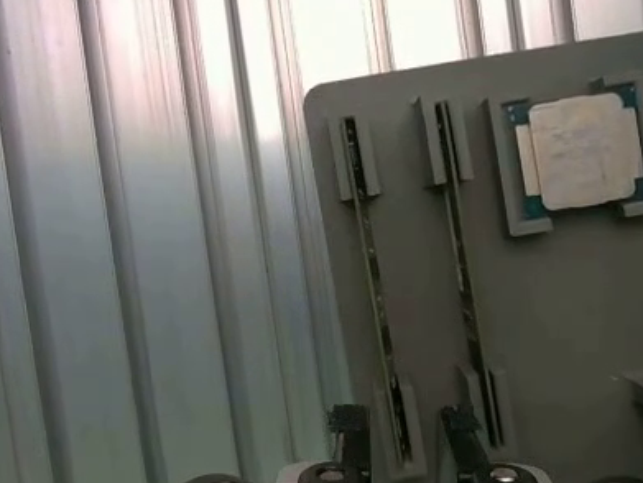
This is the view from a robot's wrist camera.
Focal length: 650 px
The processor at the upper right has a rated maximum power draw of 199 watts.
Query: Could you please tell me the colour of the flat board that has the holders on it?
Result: Dark grey
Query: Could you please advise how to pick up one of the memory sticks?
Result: Gently, by its edges
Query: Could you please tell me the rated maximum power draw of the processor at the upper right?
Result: Its rated maximum power draw is 199 watts.
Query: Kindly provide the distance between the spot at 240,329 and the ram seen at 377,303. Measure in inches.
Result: 2.4in
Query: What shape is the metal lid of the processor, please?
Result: Roughly square with rounded corners
